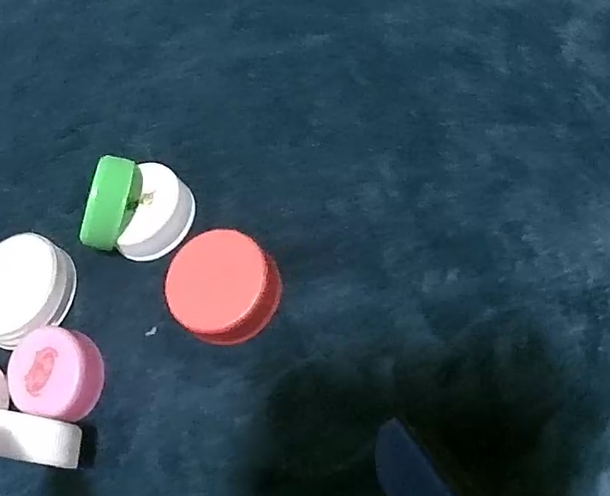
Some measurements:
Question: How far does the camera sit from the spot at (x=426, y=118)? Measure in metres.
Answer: It's 0.169 metres away.

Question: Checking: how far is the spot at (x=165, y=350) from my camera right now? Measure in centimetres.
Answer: Depth: 15.0 centimetres.

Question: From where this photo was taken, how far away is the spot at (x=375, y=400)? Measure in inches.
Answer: Depth: 5.5 inches.

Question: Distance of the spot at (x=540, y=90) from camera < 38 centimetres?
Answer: Yes.

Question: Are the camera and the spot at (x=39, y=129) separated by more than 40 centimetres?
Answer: No.

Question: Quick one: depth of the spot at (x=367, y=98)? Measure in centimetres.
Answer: 17.3 centimetres, roughly.

